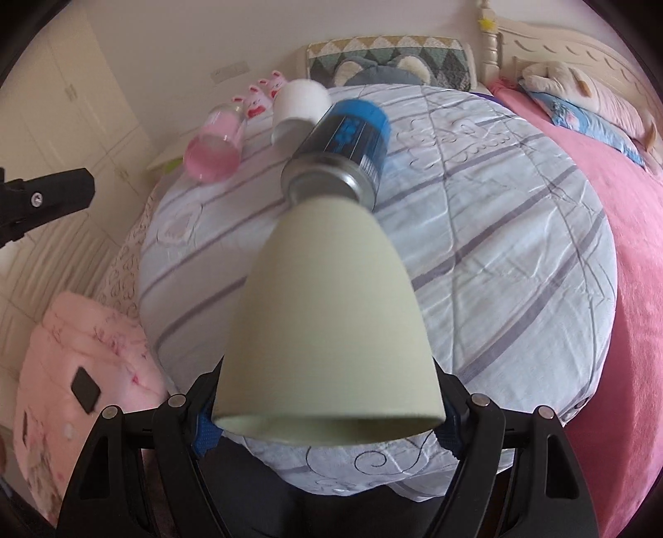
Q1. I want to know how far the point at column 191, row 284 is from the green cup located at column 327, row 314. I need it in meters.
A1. 0.151

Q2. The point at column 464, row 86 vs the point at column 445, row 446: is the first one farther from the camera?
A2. Yes

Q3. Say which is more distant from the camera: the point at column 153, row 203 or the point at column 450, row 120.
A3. point at column 153, row 203

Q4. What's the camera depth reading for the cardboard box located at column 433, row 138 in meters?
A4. No cardboard box in view

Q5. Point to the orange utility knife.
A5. No orange utility knife in this image

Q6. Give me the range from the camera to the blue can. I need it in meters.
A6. 0.144

